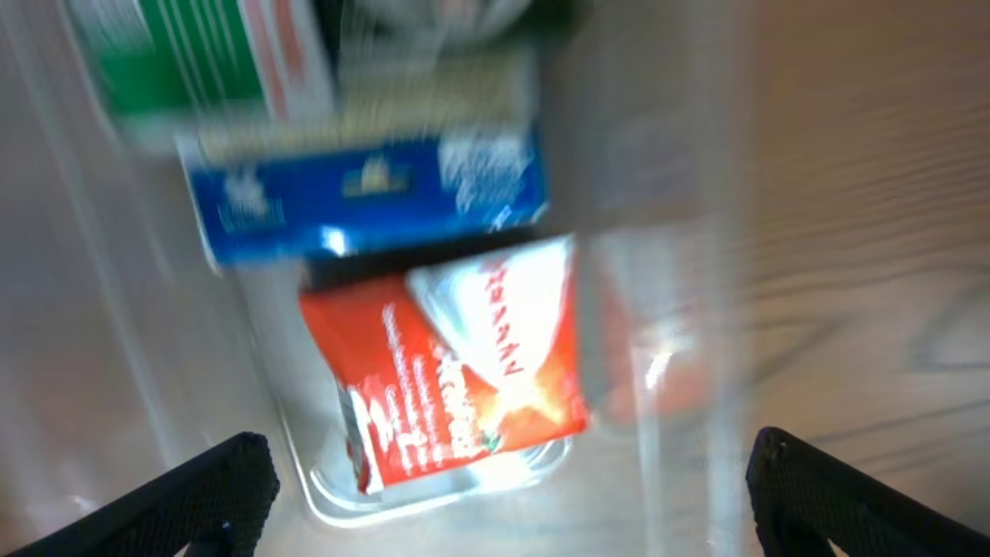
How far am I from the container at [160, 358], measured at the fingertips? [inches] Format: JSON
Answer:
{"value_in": 5.7}
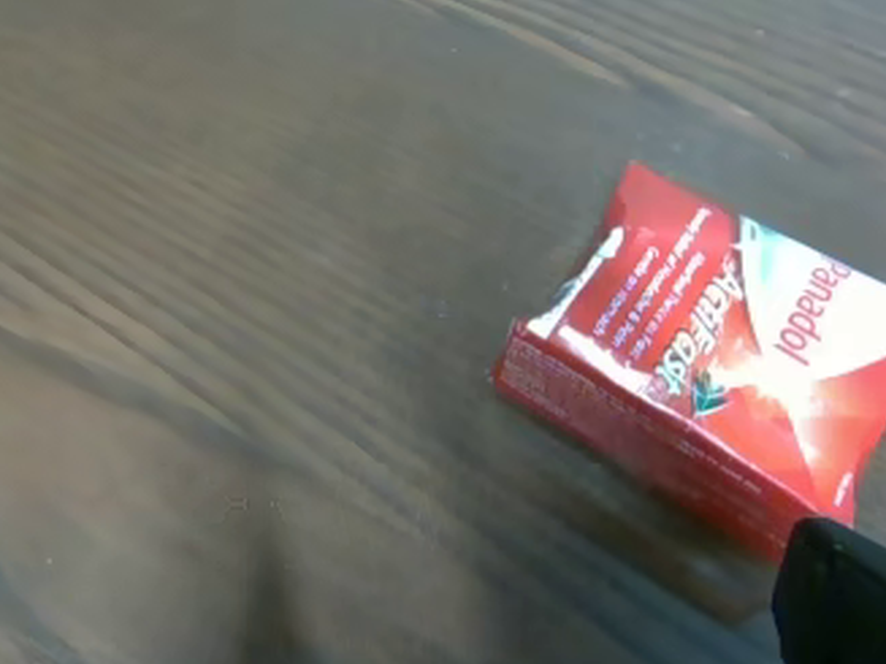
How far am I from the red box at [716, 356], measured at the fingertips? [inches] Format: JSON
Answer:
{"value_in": 5.5}
